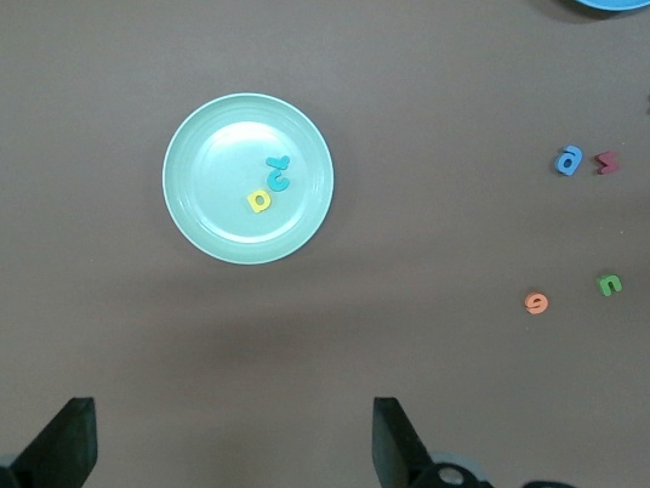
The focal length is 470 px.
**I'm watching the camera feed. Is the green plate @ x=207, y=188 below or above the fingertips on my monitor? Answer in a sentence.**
The green plate @ x=207, y=188 appears above the fingertips in the photo.

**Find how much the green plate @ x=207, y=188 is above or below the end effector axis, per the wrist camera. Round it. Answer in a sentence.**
In gripper coordinates, the vertical delta from the gripper's pointing axis to the green plate @ x=207, y=188 is 8 centimetres up.

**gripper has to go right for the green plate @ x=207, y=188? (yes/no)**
No.

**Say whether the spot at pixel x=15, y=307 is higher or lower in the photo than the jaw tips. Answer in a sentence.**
In the photo, the spot at pixel x=15, y=307 appears higher than the jaw tips.

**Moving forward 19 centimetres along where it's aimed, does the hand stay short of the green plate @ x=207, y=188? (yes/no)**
Yes.

